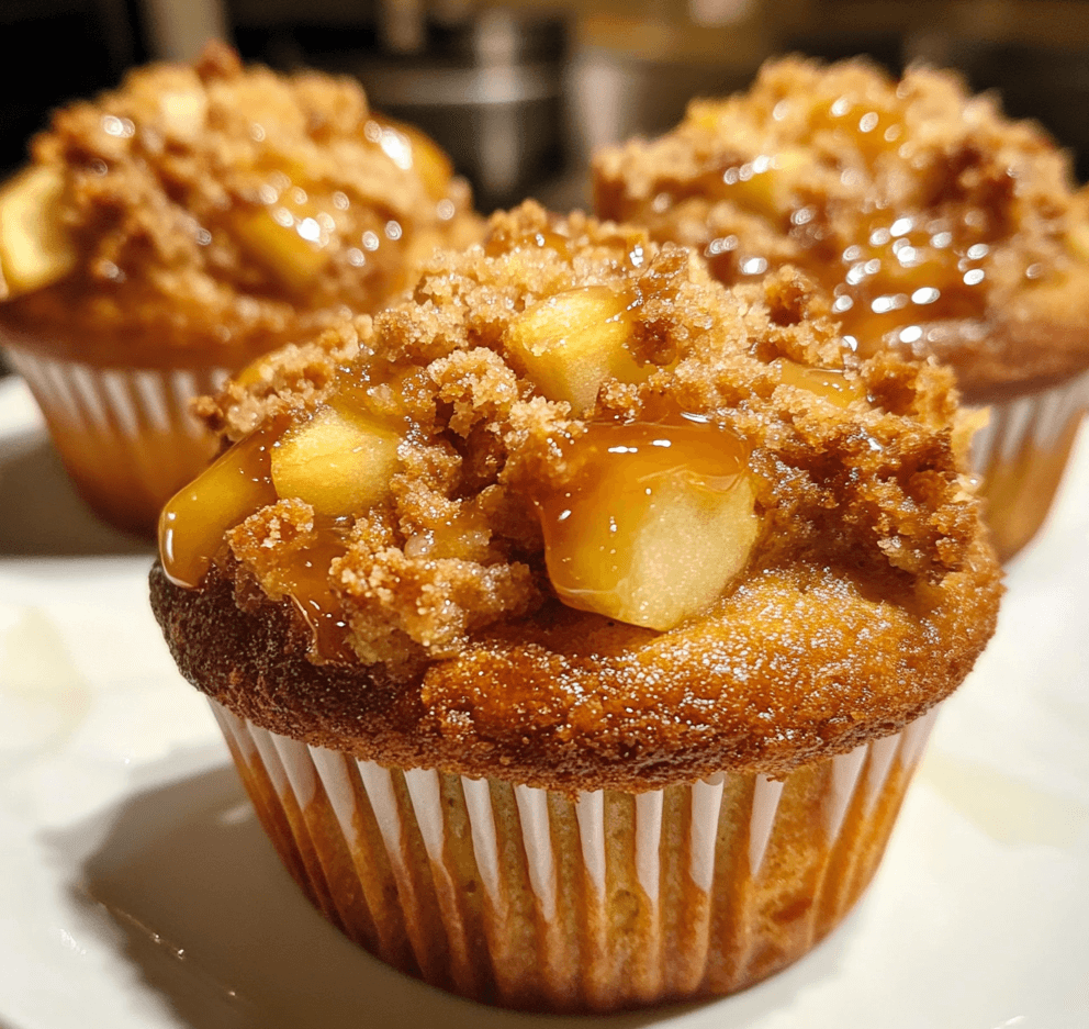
Input: The muffin at [580, 612] — depth, in metres?
Output: About 0.153 m.
Input: the depth at pixel [583, 739], in metres?
Output: About 0.149 m.
Input: Give me the direct distance from the apple chunk at [650, 522] to pixel [195, 823]. Measure in metres.
Output: About 0.078 m.
